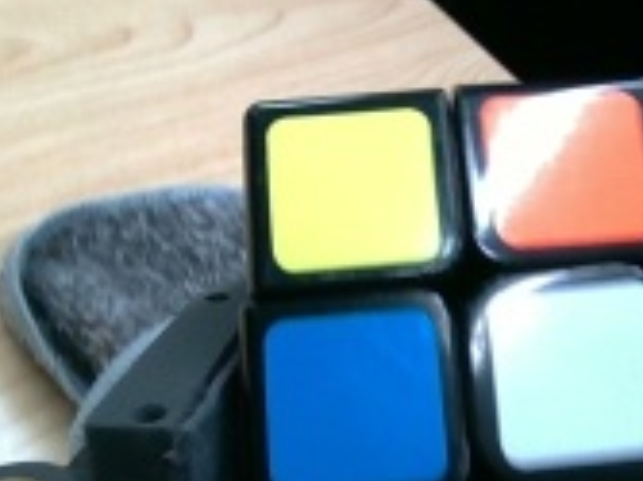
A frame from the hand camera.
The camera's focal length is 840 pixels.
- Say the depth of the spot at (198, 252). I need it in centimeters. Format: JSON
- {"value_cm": 25.1}
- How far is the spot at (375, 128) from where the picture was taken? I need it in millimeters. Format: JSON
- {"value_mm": 84}
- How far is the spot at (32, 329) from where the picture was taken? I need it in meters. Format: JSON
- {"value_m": 0.211}
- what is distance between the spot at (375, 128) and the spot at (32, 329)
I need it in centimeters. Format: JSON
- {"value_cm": 15.1}
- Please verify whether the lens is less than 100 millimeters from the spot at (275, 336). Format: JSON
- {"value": true}
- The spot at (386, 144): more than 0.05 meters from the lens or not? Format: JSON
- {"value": true}
